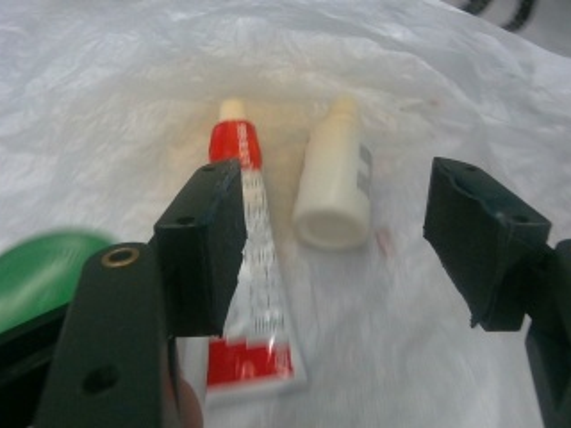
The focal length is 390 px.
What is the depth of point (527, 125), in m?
0.212
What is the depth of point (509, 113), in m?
0.217
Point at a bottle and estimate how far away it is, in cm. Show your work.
Pixel: (332, 204)
Opposite edges: (302, 172), (370, 172)
Apparent size = 370 − 302 = 68 px
Physical size ≈ 2.9 cm
Distance from the camera = focal length × physical size ÷ apparent size = 390 × 2.9 ÷ 68 = 16.6 cm
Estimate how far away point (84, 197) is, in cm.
17.1
